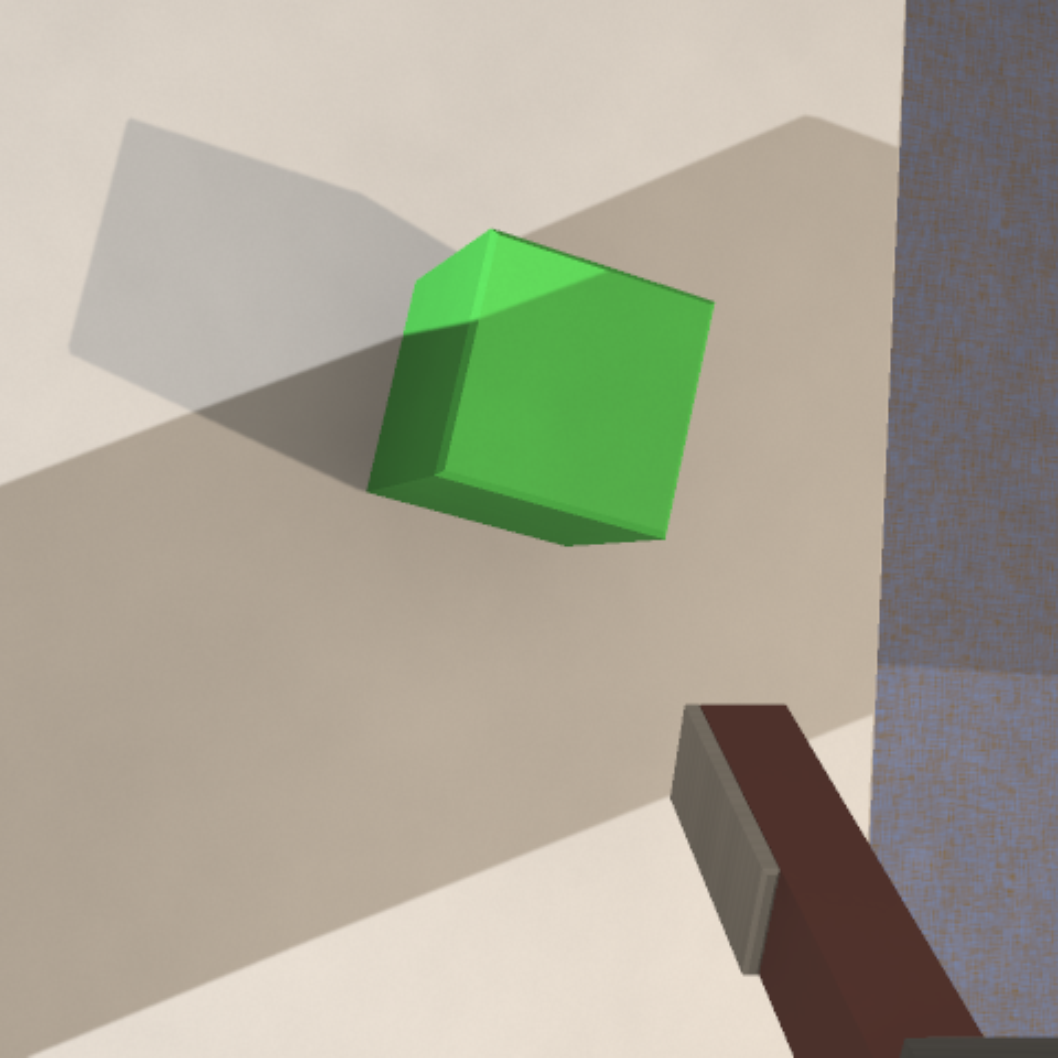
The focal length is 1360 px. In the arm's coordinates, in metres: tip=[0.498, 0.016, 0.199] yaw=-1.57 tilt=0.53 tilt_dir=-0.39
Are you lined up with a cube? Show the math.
Cube: at (543, 395)
Where the gripper would land: (72, 664)
Offset right in the picture ≈ 0.081 m
Offset up in the picture ≈ 0.051 m
Picture right, in the arm's axes = (cos(yaw), sin(yaw)) = (cos(-1.57), sin(-1.57)) = (0.001, -1.000)
Picture up, in the arm's axes = (-sin(yaw), cos(yaw)) = (1.000, 0.001)
Move = offset right · picture right + offset up · picture up = 0.081 · (0.001, -1.000) + 0.051 · (1.000, 0.001) = (0.051, -0.081) m
New position = tip + move = (0.498, 0.016) + (0.051, -0.081) = (0.549, -0.065) m
Length of the move = √(0.051² + (-0.081)²) = 0.096 m
Lined up (within 0.02 m)? 0.096 ≥ 0.02, so no
